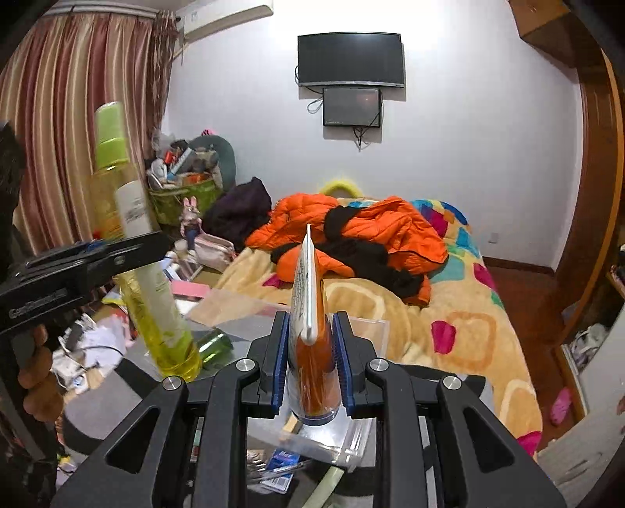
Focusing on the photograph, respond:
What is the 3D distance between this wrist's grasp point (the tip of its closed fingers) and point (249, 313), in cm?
22.2

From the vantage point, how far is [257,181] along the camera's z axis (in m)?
1.057

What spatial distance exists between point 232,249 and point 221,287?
0.695ft

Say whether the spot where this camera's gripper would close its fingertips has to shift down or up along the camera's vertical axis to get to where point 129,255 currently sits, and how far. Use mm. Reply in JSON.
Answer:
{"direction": "up", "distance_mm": 39}

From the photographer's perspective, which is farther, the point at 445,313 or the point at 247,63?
the point at 247,63

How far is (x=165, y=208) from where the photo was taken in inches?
66.67

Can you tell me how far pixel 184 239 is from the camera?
112.3 cm

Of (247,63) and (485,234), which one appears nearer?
(247,63)

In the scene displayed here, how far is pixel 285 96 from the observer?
149.3cm

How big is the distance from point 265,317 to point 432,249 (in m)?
0.646

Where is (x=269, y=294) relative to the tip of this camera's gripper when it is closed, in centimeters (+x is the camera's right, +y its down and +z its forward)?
(-10.6, 6.0, 53.0)

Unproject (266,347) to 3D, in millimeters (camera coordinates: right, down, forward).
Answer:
(-16, 35, 89)

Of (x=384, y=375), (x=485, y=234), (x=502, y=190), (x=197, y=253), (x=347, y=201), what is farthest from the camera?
(x=485, y=234)

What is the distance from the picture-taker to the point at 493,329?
0.452 m

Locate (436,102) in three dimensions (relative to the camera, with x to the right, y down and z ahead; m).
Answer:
(0.889, -1.087, 1.228)

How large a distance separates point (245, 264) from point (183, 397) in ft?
2.509

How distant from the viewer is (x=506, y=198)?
137.0 centimetres

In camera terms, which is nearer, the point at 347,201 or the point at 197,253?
the point at 197,253

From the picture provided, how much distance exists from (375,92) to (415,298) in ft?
4.559

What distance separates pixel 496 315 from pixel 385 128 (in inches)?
56.13

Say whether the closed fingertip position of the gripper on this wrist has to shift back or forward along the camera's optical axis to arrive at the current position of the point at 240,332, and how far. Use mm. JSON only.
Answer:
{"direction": "forward", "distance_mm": 223}

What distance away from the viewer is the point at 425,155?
4.760 ft

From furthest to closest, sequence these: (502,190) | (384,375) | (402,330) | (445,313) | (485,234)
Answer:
(485,234), (502,190), (445,313), (402,330), (384,375)

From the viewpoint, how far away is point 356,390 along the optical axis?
0.069m

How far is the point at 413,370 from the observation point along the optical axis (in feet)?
0.876

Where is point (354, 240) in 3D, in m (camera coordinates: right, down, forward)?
(0.125, -0.051, 0.639)

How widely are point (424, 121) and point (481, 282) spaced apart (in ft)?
4.165
